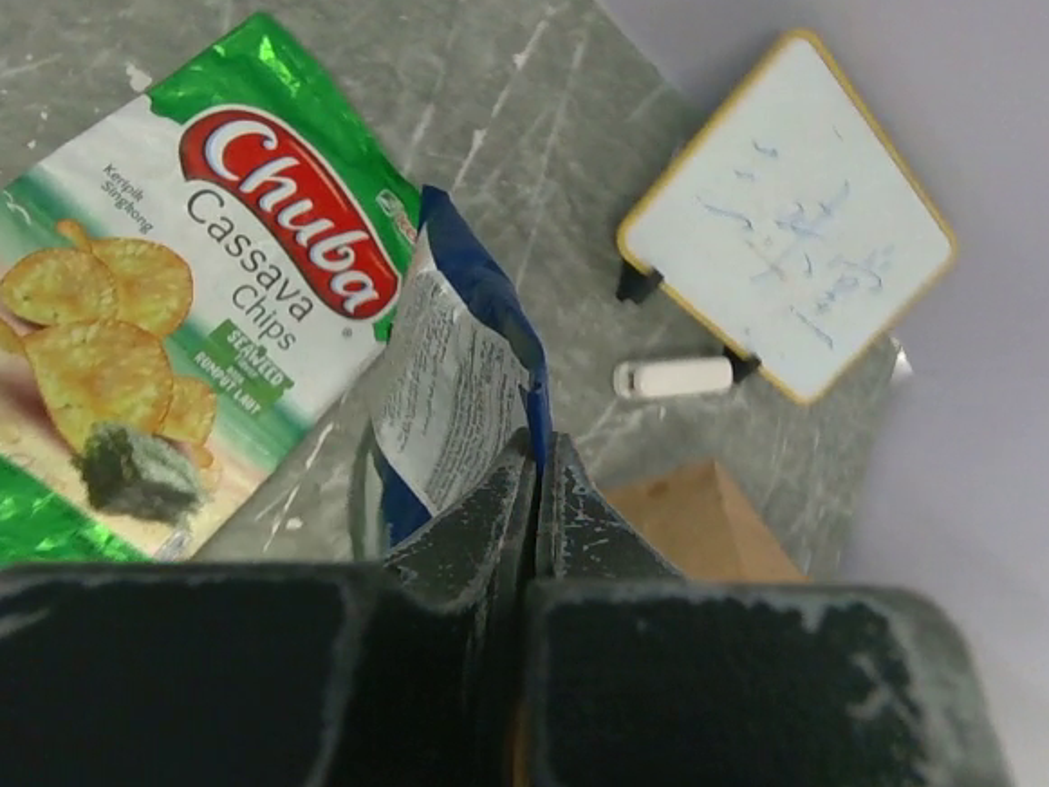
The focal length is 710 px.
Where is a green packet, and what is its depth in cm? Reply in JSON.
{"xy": [206, 255], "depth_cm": 37.5}
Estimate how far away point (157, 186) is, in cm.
35.9
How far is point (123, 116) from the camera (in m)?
0.350
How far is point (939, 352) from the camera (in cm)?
83.7
